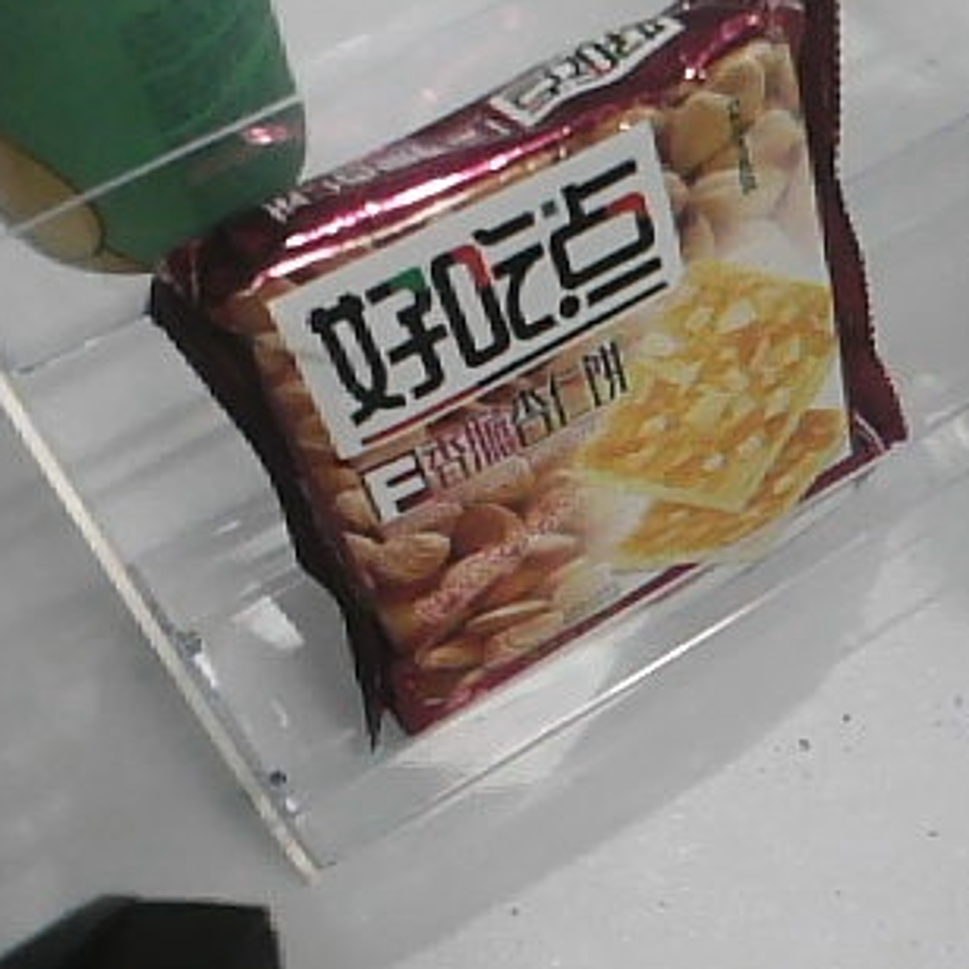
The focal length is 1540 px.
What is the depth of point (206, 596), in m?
0.384
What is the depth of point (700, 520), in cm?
35.2
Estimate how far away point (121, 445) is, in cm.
40.8
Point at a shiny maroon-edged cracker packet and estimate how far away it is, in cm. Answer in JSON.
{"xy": [539, 360], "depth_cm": 30.1}
